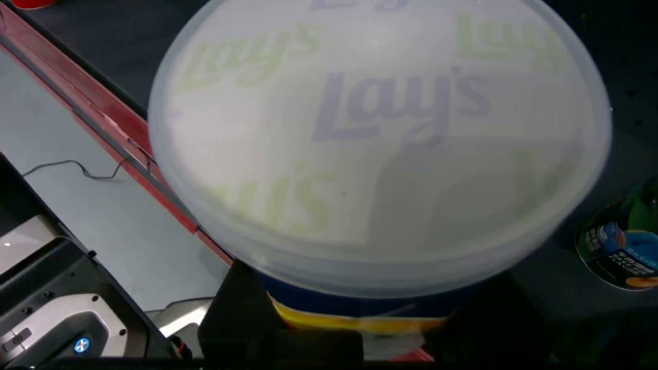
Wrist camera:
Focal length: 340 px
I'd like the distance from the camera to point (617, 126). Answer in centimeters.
34.1 cm from the camera.
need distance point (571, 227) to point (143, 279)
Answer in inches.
Around 49.9 in.
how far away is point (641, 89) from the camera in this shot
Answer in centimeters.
Approximately 31.0 cm.
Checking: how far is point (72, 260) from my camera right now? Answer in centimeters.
Roughly 44.5 cm from the viewpoint.
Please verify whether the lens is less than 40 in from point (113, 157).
nope
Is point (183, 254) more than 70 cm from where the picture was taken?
yep
